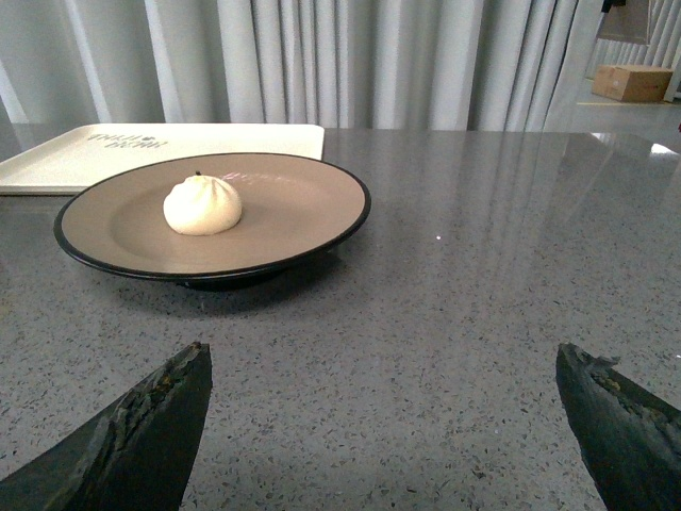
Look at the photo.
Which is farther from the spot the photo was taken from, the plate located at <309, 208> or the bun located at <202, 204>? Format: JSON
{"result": "plate"}

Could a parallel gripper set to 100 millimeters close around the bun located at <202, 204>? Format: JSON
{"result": true}

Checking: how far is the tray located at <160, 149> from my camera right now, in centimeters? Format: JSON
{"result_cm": 58.6}

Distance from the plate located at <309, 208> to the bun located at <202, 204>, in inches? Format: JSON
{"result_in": 3.5}

